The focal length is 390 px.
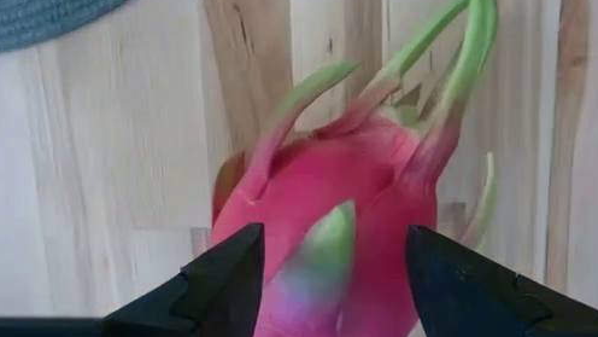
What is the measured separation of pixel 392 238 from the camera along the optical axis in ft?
0.403

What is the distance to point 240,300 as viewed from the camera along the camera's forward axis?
3.05 inches

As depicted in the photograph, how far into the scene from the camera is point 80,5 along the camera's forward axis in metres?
0.185

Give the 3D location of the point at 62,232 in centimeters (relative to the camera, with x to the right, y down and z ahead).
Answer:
(-12.1, 3.3, 20.0)

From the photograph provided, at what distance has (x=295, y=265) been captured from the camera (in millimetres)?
117

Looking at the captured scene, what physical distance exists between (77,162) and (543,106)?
234mm

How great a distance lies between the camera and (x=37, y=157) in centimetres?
19.5

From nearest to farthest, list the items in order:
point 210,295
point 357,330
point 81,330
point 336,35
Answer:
point 81,330 → point 210,295 → point 357,330 → point 336,35

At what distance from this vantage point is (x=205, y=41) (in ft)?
0.616

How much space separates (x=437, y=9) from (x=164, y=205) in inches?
6.49

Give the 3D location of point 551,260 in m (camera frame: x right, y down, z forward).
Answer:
(0.136, 0.049, 0.204)

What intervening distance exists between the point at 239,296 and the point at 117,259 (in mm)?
151

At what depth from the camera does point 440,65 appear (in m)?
0.190

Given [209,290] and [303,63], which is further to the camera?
[303,63]

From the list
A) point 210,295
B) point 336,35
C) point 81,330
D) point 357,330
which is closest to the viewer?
point 81,330

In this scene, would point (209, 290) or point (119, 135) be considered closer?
point (209, 290)

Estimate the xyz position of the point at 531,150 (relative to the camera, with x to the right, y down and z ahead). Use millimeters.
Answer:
(119, -9, 196)

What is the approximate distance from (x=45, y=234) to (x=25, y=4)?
0.112 m

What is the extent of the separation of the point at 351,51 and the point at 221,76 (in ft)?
0.210

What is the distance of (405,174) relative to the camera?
0.131 meters

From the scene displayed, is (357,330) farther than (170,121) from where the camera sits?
No

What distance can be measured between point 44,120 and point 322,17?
14.4 centimetres

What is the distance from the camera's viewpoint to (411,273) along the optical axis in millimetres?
99
